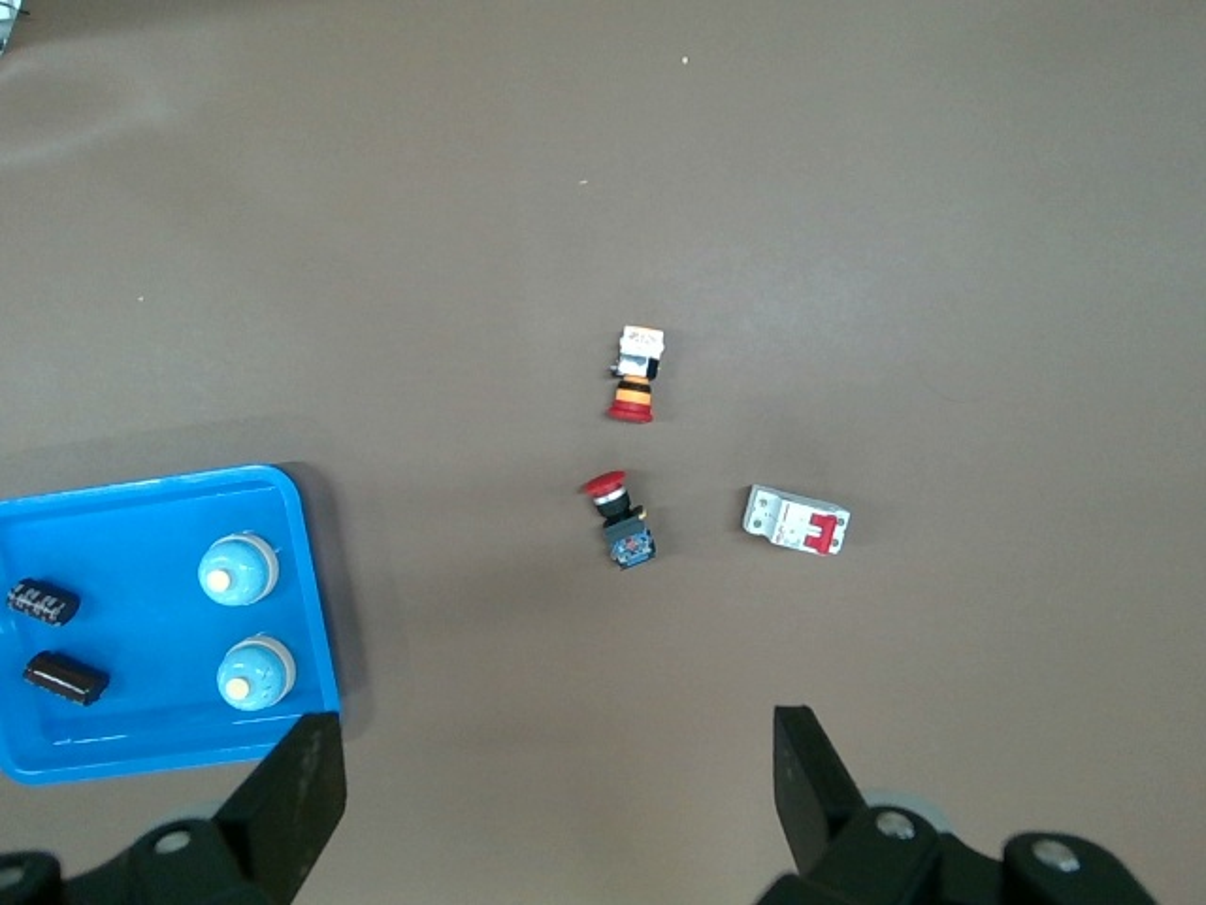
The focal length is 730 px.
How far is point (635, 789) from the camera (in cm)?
66.9
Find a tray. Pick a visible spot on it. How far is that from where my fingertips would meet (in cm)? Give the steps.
Where the fingertips would meet: pixel (559, 721), depth ≈ 16.4 cm
Tray: pixel (123, 545), depth ≈ 66.6 cm
Forward = object depth - fingertip depth = 66.6 - 16.4 = 50.2 cm
Right of the fingertips ≈ -43.5 cm
Down from the fingertips ≈ 2.3 cm
Straight-line distance = √(forward² + right² + down²) = √(50.2² + (-43.5)² + 2.3²) = 66.5 cm
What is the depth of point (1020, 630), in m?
0.63
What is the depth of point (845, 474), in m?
0.63
